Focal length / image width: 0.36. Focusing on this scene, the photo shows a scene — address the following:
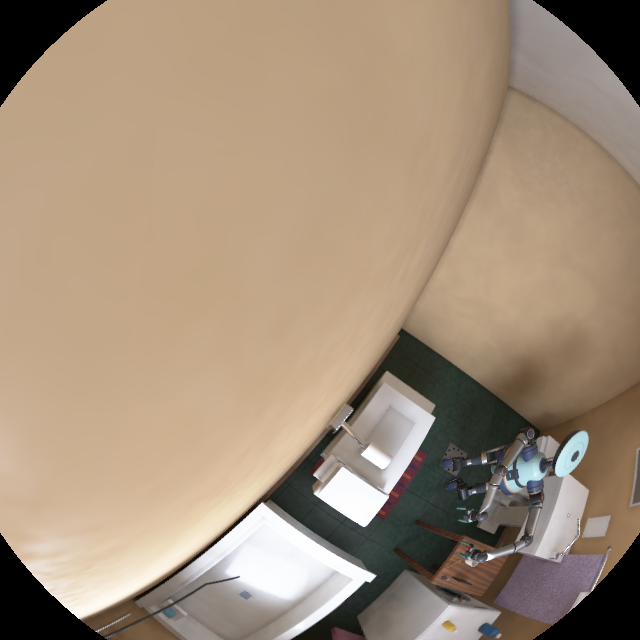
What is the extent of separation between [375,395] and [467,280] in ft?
4.162

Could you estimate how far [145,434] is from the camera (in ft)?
0.240

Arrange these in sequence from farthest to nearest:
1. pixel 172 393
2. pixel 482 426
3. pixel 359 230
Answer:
pixel 482 426, pixel 359 230, pixel 172 393

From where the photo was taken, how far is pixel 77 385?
38 mm

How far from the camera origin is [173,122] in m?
0.029

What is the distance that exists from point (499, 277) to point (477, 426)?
1.663m

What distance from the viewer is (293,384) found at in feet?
0.708

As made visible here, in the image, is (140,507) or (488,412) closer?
(140,507)

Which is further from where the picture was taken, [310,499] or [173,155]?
[310,499]

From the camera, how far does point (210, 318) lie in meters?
0.077

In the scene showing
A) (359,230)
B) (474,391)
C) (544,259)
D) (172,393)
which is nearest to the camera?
(172,393)

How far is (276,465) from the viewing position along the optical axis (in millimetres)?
603

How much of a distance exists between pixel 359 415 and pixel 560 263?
195.6cm

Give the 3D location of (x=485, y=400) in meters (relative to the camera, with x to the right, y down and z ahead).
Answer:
(1.991, 0.968, 2.173)

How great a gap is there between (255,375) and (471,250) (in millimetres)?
1974

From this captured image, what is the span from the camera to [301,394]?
0.271m

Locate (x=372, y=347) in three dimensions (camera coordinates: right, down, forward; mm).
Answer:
(164, 86, 709)

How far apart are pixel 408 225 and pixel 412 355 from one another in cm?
251.7

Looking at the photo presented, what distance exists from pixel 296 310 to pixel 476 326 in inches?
93.39

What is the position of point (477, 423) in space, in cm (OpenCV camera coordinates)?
(178.4, 117.3, 201.8)

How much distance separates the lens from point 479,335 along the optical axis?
1.951m

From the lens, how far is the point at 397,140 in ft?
0.337
